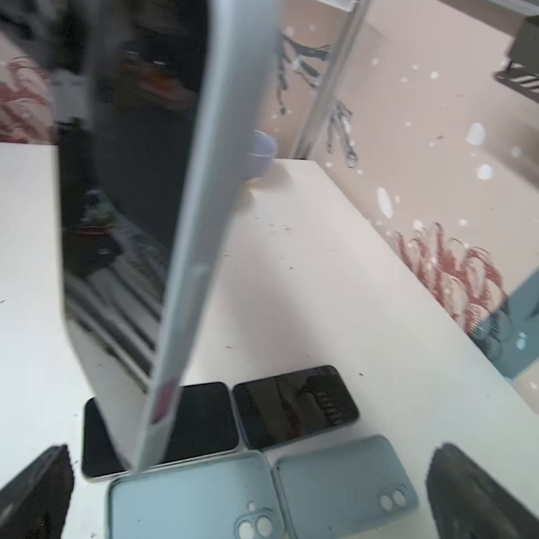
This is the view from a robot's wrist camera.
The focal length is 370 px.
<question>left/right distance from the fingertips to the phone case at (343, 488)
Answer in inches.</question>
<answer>Right by 3.8 inches</answer>
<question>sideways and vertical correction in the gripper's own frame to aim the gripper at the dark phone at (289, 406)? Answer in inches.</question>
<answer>Right by 1.8 inches and down by 9.7 inches</answer>
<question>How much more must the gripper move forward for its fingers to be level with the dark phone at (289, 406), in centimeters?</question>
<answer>23.7 centimeters</answer>
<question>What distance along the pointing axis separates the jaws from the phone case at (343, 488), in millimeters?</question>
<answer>171 millimeters</answer>
